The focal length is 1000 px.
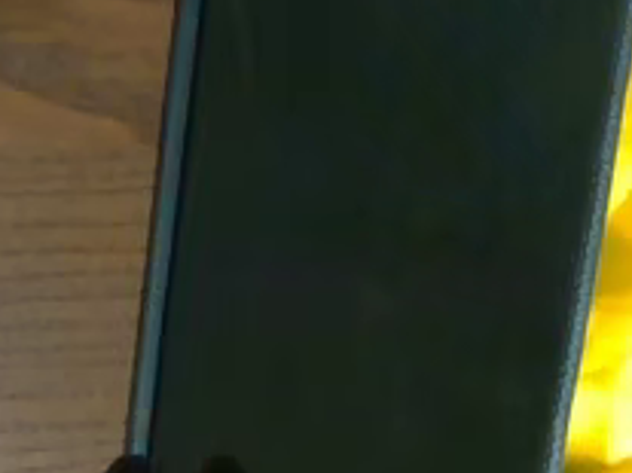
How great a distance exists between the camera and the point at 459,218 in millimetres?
120

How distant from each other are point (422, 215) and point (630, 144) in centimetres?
2.5

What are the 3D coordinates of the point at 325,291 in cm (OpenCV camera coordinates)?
(0.1, 0.7, 13.7)

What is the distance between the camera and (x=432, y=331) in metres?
0.12

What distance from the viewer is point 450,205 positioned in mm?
120

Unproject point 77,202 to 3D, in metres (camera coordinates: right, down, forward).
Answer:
(-0.038, -0.005, 0.155)

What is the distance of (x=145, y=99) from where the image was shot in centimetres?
15.7

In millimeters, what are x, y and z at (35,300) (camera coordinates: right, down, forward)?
(-45, 10, 154)

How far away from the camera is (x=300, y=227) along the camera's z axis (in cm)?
14.1

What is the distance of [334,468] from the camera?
0.444ft

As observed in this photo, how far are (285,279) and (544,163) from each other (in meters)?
0.05

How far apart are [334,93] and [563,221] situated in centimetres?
3.9

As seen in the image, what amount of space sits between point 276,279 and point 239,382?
0.059 ft

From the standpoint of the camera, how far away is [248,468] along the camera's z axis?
5.87 inches

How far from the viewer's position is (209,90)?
15.7 centimetres

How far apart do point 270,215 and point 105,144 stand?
0.03 metres

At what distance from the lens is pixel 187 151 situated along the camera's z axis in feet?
0.53
